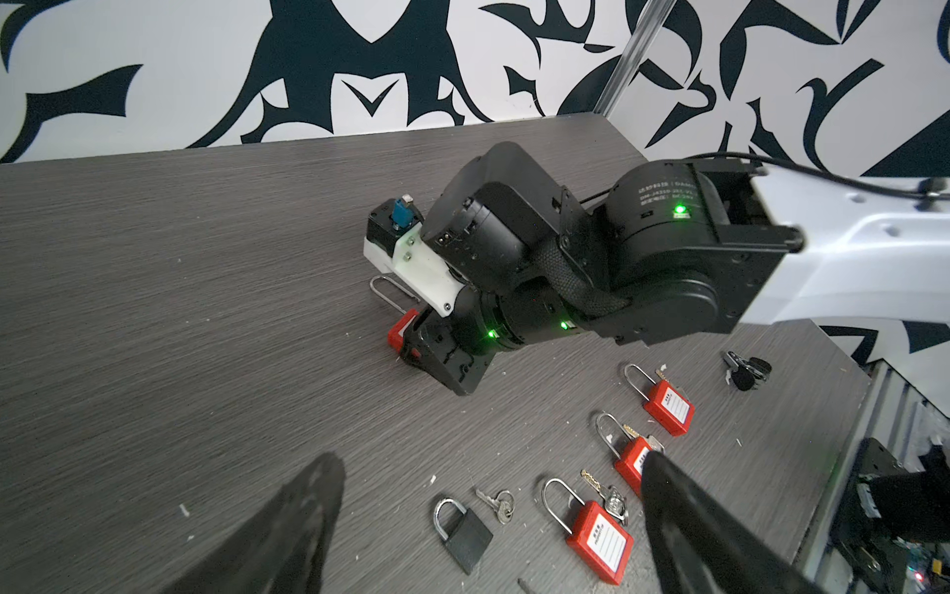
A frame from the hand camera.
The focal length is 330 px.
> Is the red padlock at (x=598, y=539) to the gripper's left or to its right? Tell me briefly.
To reach the red padlock at (x=598, y=539), the hand has to go right.
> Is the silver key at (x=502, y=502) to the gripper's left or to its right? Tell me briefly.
To reach the silver key at (x=502, y=502), the hand has to go right.
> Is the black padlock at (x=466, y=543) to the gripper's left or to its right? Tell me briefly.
To reach the black padlock at (x=466, y=543), the hand has to go left.
